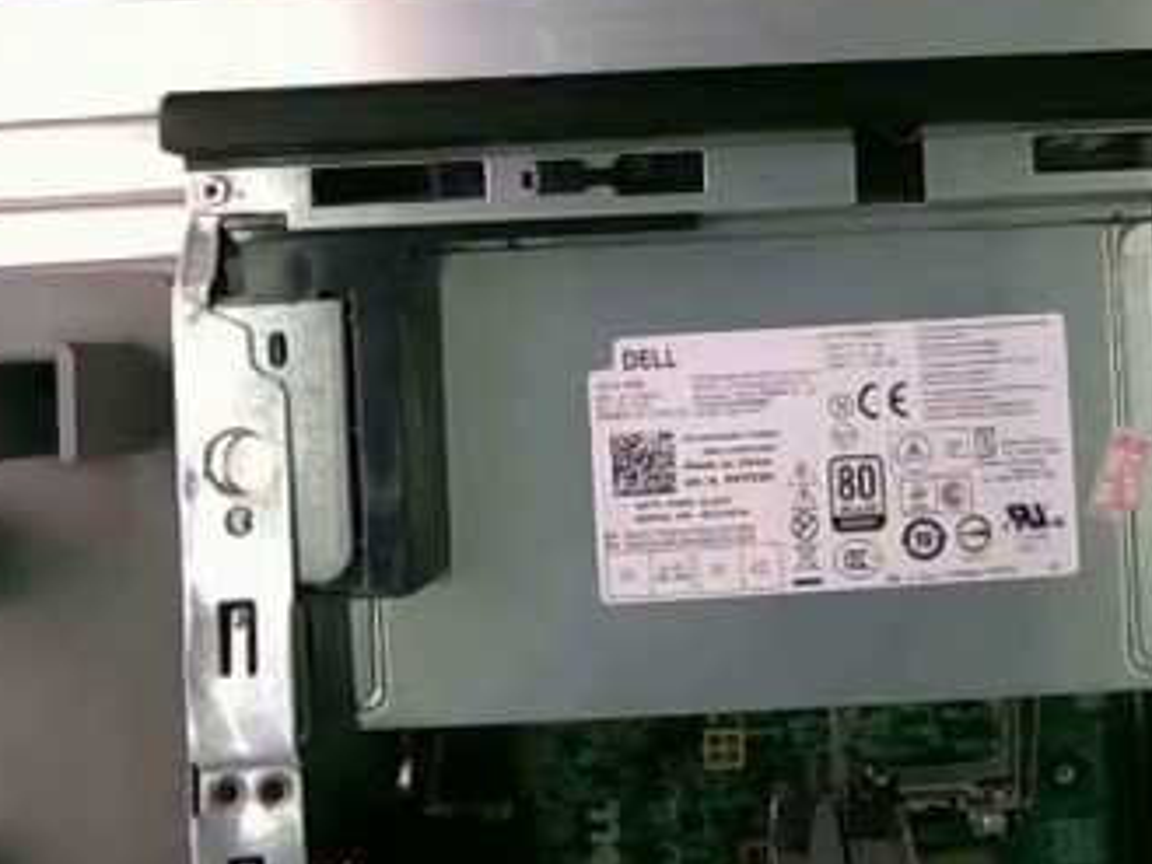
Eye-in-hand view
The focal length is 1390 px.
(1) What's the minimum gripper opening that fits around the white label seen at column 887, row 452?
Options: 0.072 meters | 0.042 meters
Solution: 0.042 meters
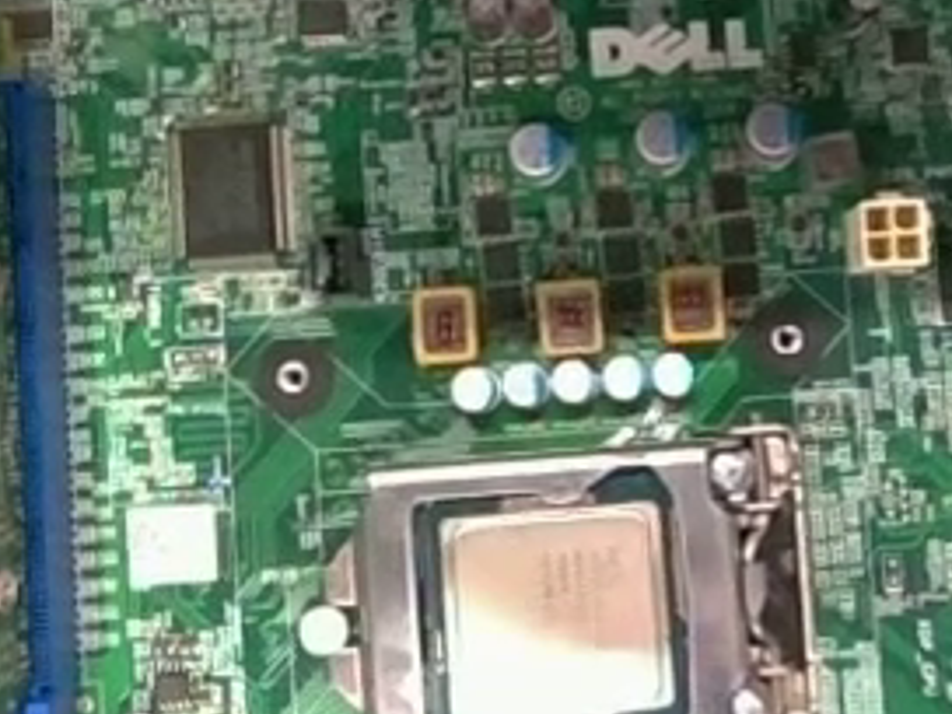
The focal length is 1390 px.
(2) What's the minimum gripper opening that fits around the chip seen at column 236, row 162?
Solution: 0.017 meters
